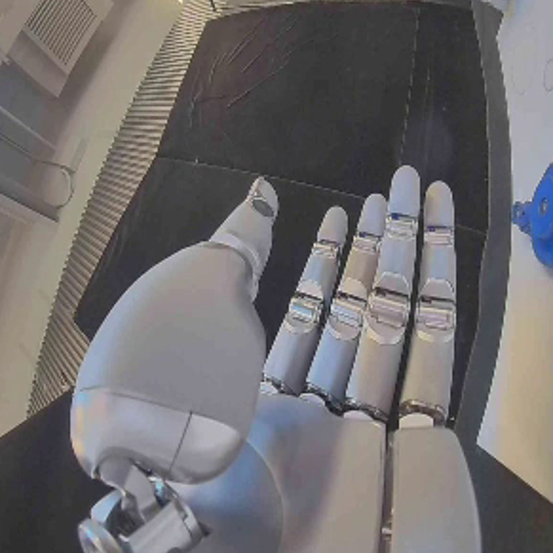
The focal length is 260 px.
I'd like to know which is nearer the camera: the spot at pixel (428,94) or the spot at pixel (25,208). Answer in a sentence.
In the depth comparison of the spot at pixel (428,94) and the spot at pixel (25,208), the closer one is the spot at pixel (428,94).
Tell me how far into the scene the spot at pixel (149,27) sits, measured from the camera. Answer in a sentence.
The spot at pixel (149,27) is at a depth of 148.7 cm.
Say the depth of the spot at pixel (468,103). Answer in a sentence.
Measured from the camera, the spot at pixel (468,103) is 61.2 cm away.
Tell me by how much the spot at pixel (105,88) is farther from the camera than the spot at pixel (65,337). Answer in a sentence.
The extra depth of the spot at pixel (105,88) over the spot at pixel (65,337) is 35.5 cm.
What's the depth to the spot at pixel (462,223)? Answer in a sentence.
The depth at the spot at pixel (462,223) is 58.5 cm.
